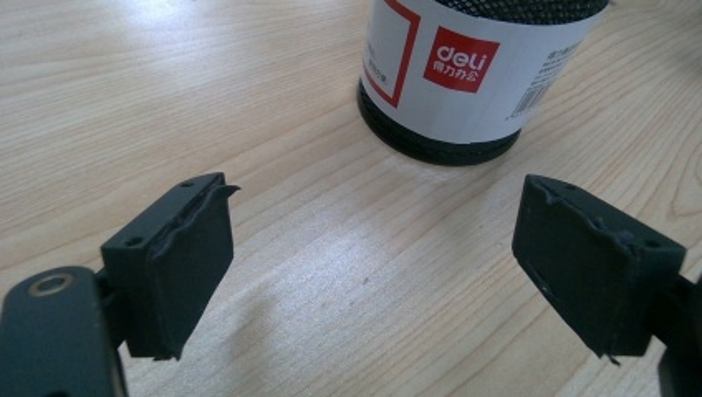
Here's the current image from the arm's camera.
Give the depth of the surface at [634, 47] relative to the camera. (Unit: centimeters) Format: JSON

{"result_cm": 22.5}

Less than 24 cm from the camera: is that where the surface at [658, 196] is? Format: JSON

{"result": true}

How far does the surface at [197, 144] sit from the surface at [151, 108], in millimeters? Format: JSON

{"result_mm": 33}

